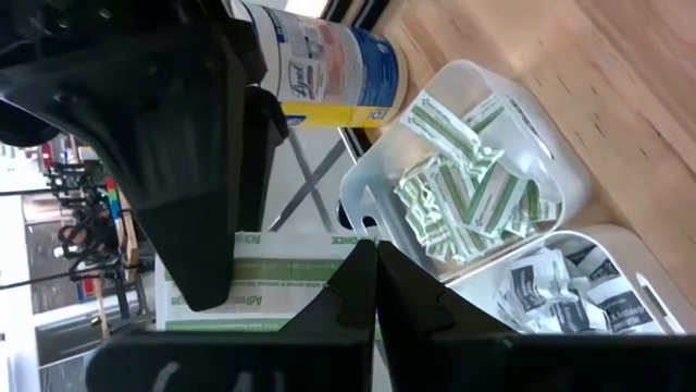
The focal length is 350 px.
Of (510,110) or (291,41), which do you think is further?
(291,41)

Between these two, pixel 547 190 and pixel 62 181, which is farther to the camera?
pixel 62 181

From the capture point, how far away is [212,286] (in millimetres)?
103

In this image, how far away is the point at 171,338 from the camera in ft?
0.115

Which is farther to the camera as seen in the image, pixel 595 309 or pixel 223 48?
pixel 595 309

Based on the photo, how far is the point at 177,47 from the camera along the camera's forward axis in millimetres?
90

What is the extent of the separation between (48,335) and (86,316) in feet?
1.070

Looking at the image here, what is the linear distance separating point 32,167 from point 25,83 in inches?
162.22

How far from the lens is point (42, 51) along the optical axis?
8.2cm

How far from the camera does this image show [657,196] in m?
0.233

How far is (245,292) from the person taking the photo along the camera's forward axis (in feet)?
0.356

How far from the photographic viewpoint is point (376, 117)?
376mm

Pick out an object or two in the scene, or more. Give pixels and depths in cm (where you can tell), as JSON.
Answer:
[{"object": "flat packet", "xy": [261, 289], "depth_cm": 10.9}, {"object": "clear bin", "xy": [544, 142]}, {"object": "packets", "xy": [469, 195], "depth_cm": 28.5}]

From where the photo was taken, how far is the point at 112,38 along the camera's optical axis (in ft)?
0.280

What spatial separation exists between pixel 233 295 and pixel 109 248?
3553 millimetres

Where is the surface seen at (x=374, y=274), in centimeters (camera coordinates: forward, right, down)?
(8.1, 0.6, 1.7)

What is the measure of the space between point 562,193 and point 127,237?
10.221ft

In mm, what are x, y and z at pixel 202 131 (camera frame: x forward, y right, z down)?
(98, -41, -19)
